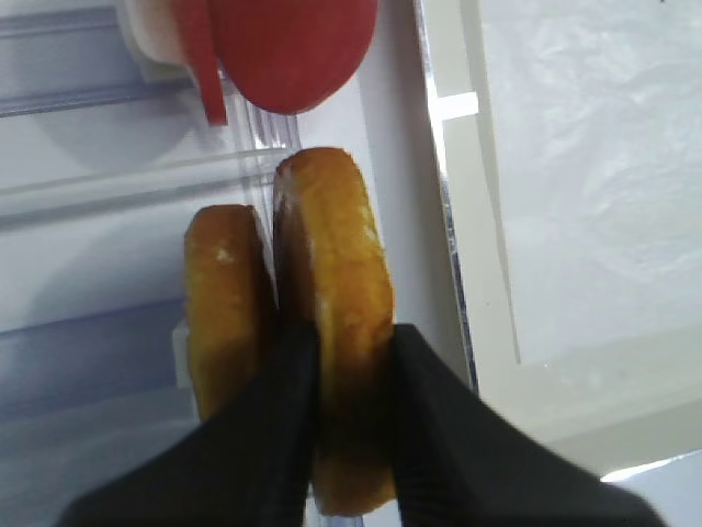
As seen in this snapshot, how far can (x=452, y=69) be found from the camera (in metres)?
0.232

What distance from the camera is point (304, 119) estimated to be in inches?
8.83

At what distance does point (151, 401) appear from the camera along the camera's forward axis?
218mm

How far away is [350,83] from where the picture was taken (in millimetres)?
227

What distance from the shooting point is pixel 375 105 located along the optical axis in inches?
9.04

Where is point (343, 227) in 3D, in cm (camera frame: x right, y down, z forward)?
(-0.2, -0.2, 11.3)

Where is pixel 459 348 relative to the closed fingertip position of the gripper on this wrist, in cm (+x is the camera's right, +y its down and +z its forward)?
(4.7, 2.2, 12.2)

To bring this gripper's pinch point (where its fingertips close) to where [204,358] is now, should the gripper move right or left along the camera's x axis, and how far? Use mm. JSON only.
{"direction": "left", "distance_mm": 33}

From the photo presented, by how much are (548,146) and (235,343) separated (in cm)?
18.1

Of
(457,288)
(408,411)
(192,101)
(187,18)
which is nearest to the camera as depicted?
(408,411)

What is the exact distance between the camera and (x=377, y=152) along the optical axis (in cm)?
23.1

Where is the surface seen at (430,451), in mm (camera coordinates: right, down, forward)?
(10, 28, 72)

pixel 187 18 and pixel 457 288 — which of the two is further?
pixel 457 288

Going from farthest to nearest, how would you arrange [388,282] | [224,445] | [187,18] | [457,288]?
1. [457,288]
2. [187,18]
3. [388,282]
4. [224,445]

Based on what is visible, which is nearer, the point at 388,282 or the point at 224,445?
the point at 224,445

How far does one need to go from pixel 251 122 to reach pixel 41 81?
0.257 ft

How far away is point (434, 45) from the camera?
0.751 ft

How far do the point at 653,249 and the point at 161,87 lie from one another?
0.232 metres

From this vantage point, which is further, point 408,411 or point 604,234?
point 604,234

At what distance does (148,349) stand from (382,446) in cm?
13.6

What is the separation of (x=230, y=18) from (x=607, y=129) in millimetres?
174

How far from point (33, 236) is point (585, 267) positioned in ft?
0.769

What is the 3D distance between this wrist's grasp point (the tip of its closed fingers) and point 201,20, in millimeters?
113

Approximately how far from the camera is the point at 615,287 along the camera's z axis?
0.255m

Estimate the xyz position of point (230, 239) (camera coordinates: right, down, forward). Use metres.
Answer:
(-0.029, 0.000, 0.127)

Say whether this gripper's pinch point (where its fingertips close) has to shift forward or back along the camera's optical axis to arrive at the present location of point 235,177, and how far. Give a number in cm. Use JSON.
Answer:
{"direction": "forward", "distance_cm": 9.8}

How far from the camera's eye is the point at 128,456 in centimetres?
21.7
